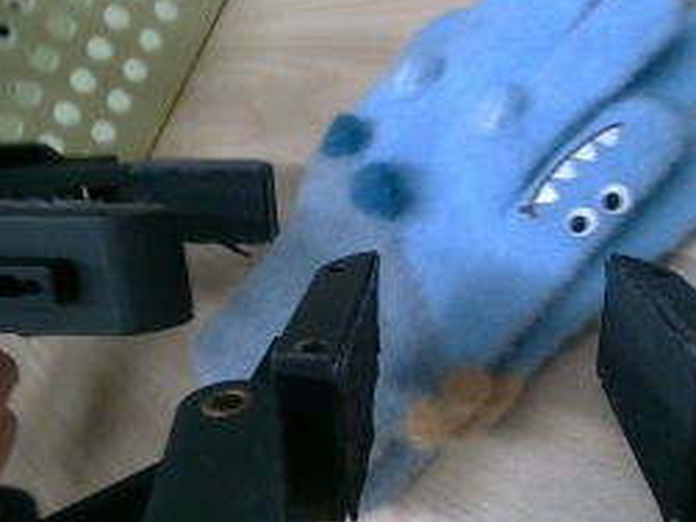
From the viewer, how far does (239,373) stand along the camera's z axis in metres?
0.129

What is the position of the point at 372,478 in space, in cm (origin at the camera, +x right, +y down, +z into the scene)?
(0.6, 4.6, 12.8)

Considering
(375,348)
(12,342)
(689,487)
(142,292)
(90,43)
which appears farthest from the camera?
(12,342)

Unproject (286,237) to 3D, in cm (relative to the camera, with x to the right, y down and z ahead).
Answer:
(-1.4, -0.6, 15.2)

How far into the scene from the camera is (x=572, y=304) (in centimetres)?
11.1

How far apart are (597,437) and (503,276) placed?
0.115 ft

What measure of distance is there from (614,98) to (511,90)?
0.072ft

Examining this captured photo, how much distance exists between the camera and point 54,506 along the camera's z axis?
23.8cm

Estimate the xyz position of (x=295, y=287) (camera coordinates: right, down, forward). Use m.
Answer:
(-0.011, 0.006, 0.136)

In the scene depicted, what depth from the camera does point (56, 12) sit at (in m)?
0.249

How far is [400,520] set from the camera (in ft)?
0.430

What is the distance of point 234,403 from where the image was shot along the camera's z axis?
0.233 feet

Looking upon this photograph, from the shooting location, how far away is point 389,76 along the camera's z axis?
154mm

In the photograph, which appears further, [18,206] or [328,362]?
[18,206]

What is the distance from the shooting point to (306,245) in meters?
0.147

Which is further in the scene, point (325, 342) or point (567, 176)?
point (567, 176)

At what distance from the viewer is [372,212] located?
0.137 meters

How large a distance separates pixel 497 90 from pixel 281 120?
11.2 centimetres

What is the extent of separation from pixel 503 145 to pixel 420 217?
0.080ft

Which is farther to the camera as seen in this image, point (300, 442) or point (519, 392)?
point (519, 392)

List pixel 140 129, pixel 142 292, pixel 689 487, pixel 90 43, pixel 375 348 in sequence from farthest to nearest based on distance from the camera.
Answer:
pixel 140 129, pixel 90 43, pixel 142 292, pixel 375 348, pixel 689 487

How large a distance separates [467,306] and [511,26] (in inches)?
2.54

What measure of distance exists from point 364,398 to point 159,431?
0.142 m
